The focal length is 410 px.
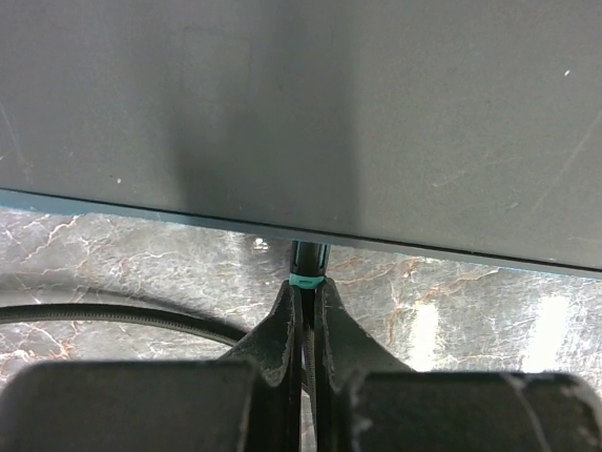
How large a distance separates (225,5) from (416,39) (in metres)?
0.04

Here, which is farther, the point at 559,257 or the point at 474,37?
the point at 559,257

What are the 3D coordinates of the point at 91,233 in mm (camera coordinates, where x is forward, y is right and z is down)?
(148, -74, 3)

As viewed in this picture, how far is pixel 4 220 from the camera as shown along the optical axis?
5.73 inches

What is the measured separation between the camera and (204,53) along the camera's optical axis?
7.7 cm

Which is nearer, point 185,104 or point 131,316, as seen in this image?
point 185,104

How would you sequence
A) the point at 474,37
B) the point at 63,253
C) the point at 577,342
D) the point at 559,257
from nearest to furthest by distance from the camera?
1. the point at 474,37
2. the point at 559,257
3. the point at 63,253
4. the point at 577,342

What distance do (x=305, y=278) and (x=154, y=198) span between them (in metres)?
0.06

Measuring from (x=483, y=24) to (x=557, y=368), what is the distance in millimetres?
170

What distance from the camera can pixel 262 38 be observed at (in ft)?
0.25

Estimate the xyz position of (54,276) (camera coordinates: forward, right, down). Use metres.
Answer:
(0.157, -0.093, 0.019)

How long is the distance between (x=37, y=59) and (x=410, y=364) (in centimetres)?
16.8

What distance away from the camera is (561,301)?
0.16 meters

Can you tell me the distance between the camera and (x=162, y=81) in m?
0.08

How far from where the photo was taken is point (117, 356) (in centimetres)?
17.7

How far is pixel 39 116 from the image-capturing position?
0.08 meters

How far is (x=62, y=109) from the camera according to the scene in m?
0.08
